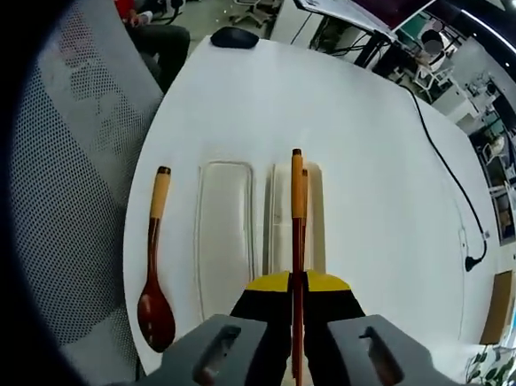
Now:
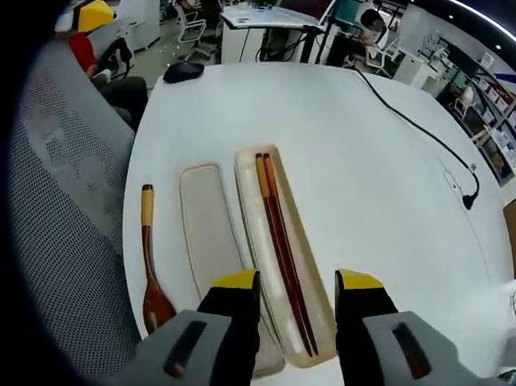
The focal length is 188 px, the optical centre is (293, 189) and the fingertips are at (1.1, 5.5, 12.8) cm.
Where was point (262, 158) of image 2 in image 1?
[301, 175]
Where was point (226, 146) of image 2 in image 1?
[263, 145]
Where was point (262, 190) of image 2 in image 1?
[293, 211]
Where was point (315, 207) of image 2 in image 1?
[338, 242]
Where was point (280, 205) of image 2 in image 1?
[305, 231]
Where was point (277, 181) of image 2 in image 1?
[311, 206]
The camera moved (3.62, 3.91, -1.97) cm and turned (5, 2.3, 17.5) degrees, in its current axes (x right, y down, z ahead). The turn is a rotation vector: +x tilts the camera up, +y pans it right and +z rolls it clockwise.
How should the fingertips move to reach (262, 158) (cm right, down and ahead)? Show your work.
Same point in image 1: (301, 175)
Lens distortion: small
Without the rotation = (301, 175) rotated by (-5, -2.3, -17.5) degrees = (291, 191)
Parallax in y = 191 - 158 = 33 px
Pixels from centre = 191 - 189 = 2 px
Depth = (focal length * move down - pixels from centre * move ahead) / parallax = (188 * 3.91 - 2 * (-1.97)) / 33 = (735.08 - (-3.94)) / 33 = 739.02 / 33 = 22.4 cm
Right of the camera = (x - centre x) * depth / focal length = (262 - 293) * 22.4 / 188 = -3.7 cm
Down from the camera = (y - centre y) * depth / focal length = (158 - 189) * 22.4 / 188 = -3.7 cm
Offset = (right, down, depth) - fingertips = (-3.7, -3.7, 22.4) - (1.1, 5.5, 12.8) = (-4.8, -9.2, 9.6) cm
Would the fingertips close on that exact spot? no
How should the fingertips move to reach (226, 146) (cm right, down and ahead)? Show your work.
Same point in image 1: (263, 145)
Lens distortion: too large to triangulate
Estimated depth ≈ 23.9 cm
Right of the camera ≈ -9.0 cm
Down from the camera ≈ -5.8 cm
Offset = (right, down, depth) - fingertips = (-9.0, -5.8, 23.9) - (1.1, 5.5, 12.8) = (-10.1, -11.3, 11.1) cm
Would the fingertips close on that exact spot? no
